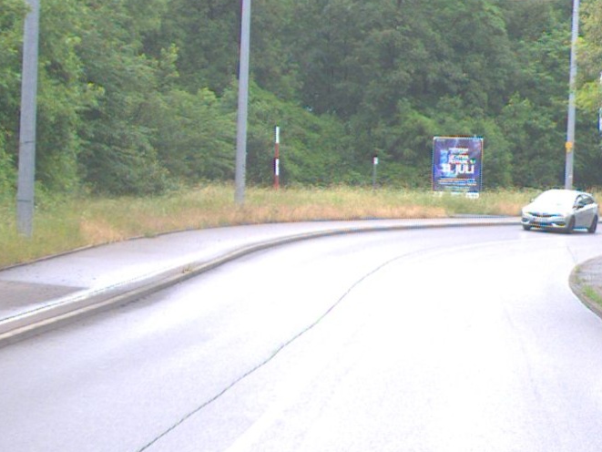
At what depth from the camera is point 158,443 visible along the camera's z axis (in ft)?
72.7

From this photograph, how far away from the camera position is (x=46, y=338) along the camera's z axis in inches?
1421

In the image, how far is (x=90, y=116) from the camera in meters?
75.7

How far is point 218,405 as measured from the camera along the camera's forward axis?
26730 millimetres

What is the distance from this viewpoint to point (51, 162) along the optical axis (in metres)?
61.4

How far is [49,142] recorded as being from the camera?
6143 centimetres

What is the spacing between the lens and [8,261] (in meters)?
52.4

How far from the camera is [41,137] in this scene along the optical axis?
2928 inches

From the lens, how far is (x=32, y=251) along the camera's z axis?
55200mm
